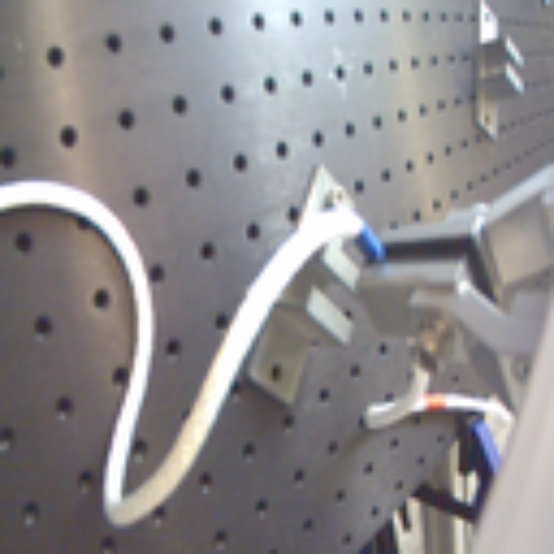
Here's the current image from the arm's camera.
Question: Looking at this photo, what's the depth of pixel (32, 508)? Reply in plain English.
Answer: Approximately 15.2cm.

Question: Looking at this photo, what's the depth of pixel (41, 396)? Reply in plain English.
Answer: Approximately 15.0cm.

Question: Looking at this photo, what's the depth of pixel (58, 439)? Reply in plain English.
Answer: Approximately 15.4cm.

